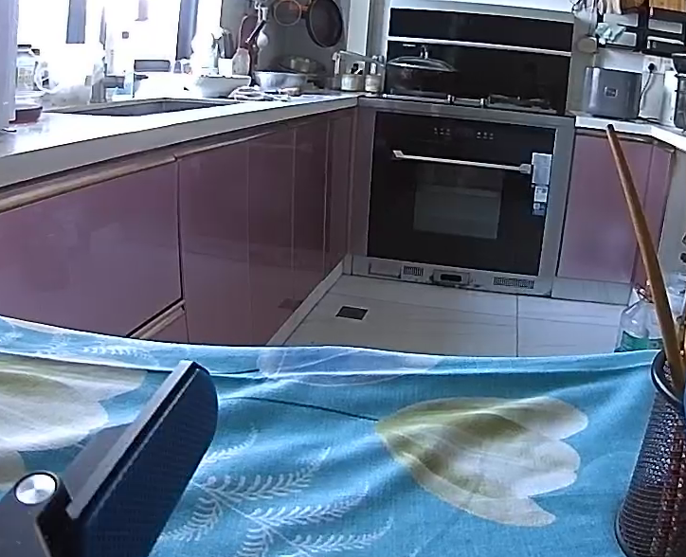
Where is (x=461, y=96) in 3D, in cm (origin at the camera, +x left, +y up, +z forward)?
(-53.5, 83.4, 254.1)

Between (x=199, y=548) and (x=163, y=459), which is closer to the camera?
(x=163, y=459)

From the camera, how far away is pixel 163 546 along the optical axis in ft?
0.814

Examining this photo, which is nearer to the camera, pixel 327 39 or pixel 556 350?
pixel 556 350

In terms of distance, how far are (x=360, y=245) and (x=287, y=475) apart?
7.521 feet

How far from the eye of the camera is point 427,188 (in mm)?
2416

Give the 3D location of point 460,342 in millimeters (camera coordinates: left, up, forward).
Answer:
(-413, -233, 2060)

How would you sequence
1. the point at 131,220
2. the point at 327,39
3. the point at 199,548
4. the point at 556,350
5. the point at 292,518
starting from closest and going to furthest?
the point at 199,548
the point at 292,518
the point at 131,220
the point at 556,350
the point at 327,39

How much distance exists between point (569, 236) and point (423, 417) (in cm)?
216.4

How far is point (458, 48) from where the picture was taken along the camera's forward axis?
2559mm

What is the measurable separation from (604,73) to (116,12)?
1.888m

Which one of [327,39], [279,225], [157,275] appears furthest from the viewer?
[327,39]

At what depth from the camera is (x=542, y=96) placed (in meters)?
2.498

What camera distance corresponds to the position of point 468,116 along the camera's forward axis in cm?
226.3

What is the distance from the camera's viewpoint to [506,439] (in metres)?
0.339

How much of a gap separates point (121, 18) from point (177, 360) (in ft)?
4.271

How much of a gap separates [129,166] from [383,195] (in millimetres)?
1609

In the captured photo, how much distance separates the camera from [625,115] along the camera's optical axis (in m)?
2.164

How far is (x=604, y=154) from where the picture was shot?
2147mm

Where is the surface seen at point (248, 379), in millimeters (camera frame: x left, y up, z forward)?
(65, -69, 390)

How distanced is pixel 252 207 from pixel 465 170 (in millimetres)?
1122

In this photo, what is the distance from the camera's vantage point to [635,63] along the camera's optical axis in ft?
8.055

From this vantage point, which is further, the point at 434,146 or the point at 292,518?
the point at 434,146
